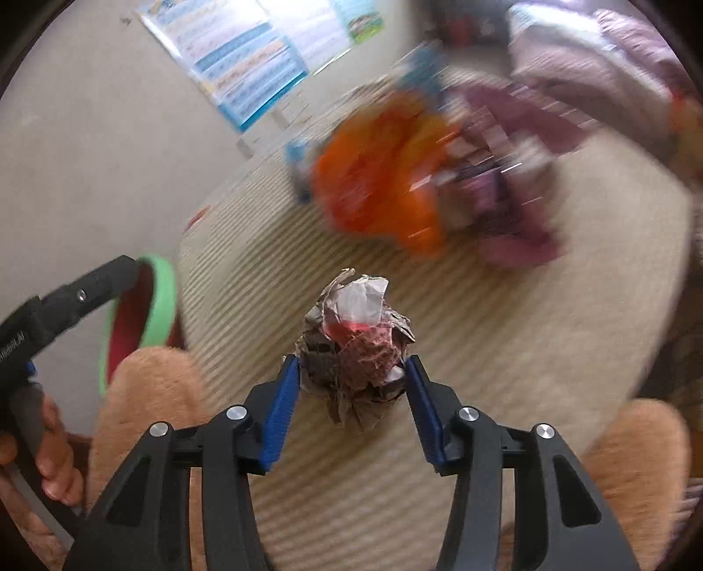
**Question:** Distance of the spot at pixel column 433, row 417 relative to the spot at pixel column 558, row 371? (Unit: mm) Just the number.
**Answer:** 108

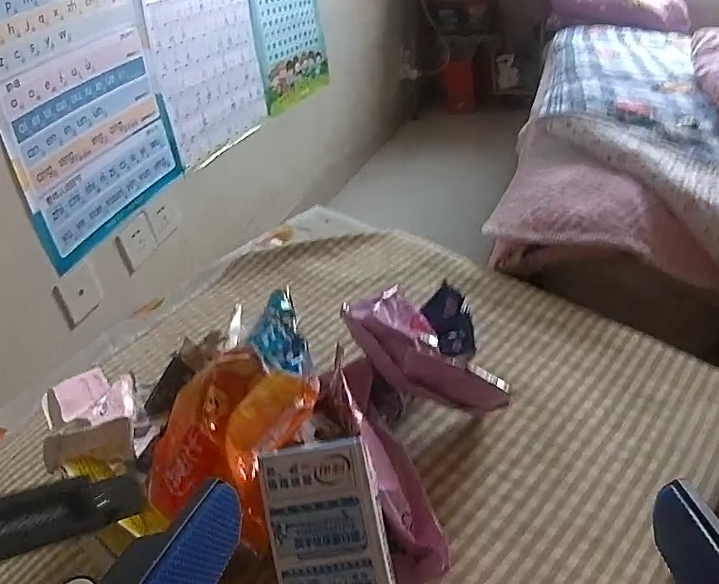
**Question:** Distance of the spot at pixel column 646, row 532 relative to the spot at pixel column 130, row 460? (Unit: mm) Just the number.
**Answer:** 299

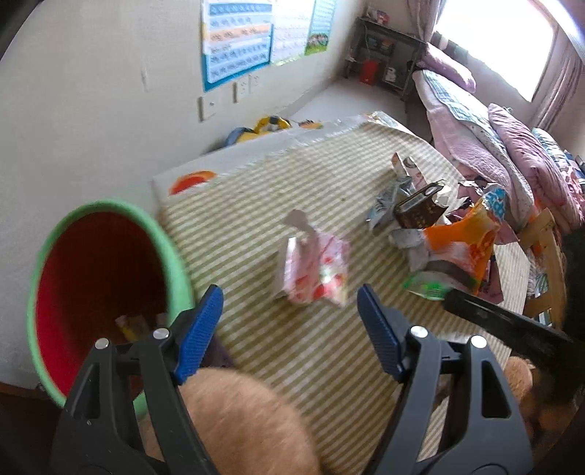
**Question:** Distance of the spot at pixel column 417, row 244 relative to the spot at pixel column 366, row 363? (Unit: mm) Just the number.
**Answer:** 133

